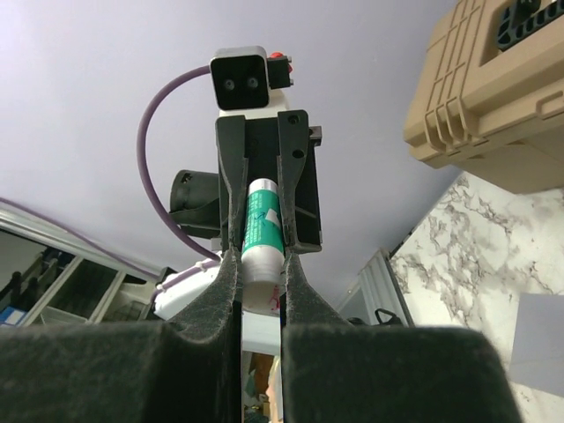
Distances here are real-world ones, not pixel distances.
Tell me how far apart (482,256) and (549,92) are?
0.301 m

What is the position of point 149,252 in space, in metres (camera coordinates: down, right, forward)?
(0.091, -0.322, 0.819)

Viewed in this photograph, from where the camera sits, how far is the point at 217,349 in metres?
0.054

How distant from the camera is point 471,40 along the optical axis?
39.4cm

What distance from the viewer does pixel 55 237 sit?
2.528ft

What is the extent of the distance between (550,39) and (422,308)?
45.5cm

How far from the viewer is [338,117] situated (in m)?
0.662

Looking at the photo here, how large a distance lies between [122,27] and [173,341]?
2.250 ft

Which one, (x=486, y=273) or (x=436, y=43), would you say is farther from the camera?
(x=486, y=273)

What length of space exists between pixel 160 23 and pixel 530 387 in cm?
74.0

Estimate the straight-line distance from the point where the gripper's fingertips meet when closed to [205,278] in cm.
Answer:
30.1

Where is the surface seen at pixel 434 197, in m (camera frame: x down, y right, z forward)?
(-0.035, 0.324, 0.743)

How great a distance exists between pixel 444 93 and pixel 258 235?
1.161 feet

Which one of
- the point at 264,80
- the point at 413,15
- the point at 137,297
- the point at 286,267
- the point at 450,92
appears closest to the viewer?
the point at 286,267

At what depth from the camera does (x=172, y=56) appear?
0.603 metres

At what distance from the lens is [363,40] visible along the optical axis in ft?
1.944

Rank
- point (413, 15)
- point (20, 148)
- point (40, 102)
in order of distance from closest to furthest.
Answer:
1. point (413, 15)
2. point (40, 102)
3. point (20, 148)

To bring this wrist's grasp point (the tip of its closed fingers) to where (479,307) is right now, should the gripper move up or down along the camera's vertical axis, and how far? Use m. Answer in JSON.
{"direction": "down", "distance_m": 0.117}

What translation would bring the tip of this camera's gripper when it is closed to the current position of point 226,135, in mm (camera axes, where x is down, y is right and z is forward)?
(-74, -35, 89)

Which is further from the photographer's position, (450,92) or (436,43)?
(436,43)

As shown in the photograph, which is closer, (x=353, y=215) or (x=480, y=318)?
(x=480, y=318)

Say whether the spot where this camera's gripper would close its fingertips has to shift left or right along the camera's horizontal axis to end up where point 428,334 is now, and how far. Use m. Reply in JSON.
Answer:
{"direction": "right", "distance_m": 0.020}

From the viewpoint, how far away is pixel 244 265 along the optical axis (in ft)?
0.405

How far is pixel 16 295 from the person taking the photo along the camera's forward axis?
7.979ft

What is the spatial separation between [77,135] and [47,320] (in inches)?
85.35

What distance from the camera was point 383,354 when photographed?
32mm

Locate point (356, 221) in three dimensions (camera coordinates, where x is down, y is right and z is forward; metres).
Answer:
(0.017, 0.162, 0.783)
